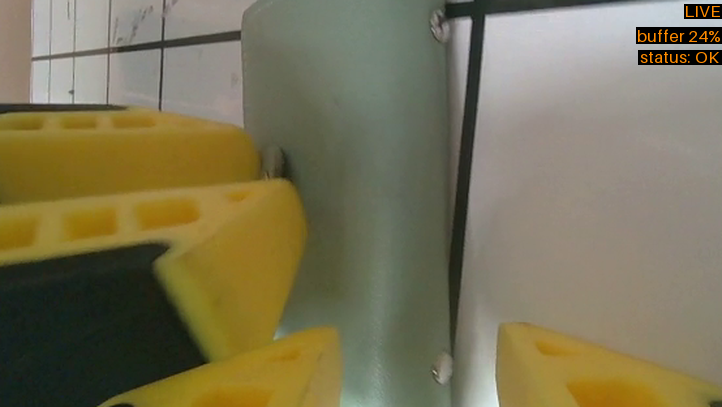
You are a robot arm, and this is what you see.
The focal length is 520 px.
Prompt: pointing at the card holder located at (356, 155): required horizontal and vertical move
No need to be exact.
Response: 1 cm left, 2 cm up

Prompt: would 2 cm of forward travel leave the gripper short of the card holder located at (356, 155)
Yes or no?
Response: yes

